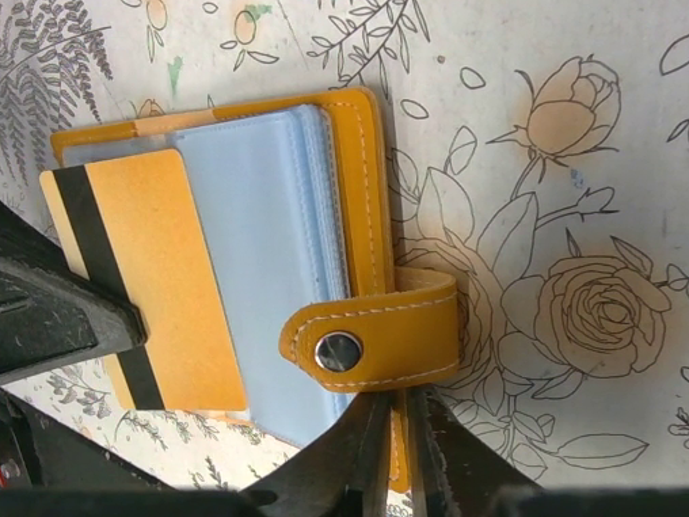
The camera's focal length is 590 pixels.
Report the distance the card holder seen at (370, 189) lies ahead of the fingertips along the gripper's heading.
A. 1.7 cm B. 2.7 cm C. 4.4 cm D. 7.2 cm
B

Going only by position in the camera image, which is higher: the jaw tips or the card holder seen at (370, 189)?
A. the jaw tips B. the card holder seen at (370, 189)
B

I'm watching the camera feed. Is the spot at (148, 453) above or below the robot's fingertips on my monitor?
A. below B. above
A

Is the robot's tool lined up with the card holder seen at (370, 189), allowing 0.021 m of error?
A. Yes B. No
B

